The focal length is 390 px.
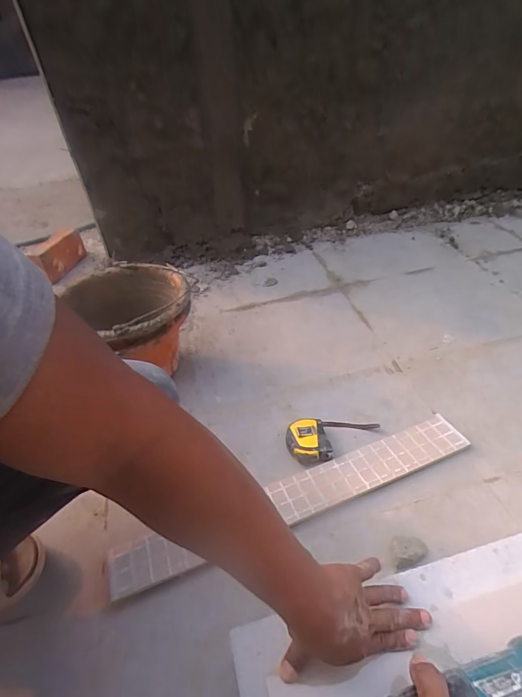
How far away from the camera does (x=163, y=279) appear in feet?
2.66

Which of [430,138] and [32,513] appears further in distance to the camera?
[430,138]

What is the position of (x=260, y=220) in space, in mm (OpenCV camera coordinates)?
(-2, -380, 1167)

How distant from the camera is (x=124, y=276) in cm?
82.8

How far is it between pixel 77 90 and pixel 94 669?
3.397 ft

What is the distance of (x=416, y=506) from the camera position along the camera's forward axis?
1.990 feet

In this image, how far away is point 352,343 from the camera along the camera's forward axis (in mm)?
885

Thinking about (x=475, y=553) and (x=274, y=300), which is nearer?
(x=475, y=553)

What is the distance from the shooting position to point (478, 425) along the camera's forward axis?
2.316 ft

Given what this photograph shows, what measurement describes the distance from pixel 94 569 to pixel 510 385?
0.80 m

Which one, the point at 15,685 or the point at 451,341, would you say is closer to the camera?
the point at 15,685

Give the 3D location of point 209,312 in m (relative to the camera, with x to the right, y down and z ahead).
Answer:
(-0.132, -0.091, 1.003)

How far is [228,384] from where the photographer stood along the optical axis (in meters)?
0.81

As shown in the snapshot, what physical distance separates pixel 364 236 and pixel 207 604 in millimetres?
1084

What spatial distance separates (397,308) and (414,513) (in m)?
0.52

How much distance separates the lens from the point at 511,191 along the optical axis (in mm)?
1394

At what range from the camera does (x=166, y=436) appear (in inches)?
9.16

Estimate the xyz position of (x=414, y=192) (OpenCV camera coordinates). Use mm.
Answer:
(504, -513, 1291)

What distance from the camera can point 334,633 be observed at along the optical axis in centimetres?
34.9

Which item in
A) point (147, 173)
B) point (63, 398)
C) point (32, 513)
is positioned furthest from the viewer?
point (147, 173)

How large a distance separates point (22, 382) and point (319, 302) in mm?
866

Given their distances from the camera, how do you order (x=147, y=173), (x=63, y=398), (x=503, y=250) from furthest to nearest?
(x=503, y=250) → (x=147, y=173) → (x=63, y=398)

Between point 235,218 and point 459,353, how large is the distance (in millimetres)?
703
